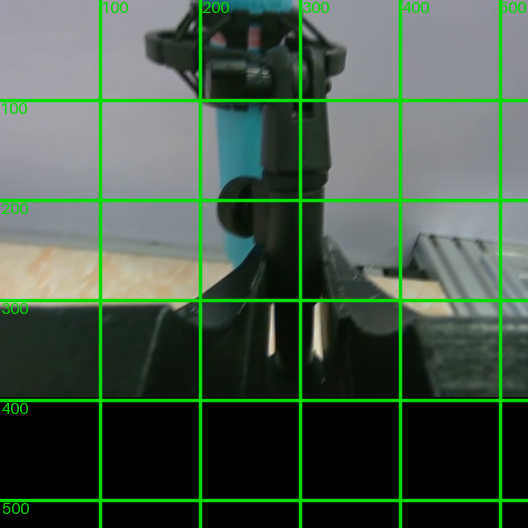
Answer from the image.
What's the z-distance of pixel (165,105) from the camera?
32.8cm.
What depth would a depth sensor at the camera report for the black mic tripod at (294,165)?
10.2cm.
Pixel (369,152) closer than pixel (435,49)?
No.
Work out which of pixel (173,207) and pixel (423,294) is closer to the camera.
Pixel (423,294).
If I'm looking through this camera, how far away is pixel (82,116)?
33.8cm.
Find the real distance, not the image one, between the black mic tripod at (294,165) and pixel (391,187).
29.6cm.
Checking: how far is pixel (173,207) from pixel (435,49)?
29.3cm.
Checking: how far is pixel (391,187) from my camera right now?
36.9cm.
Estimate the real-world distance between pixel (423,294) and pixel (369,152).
14.7cm.
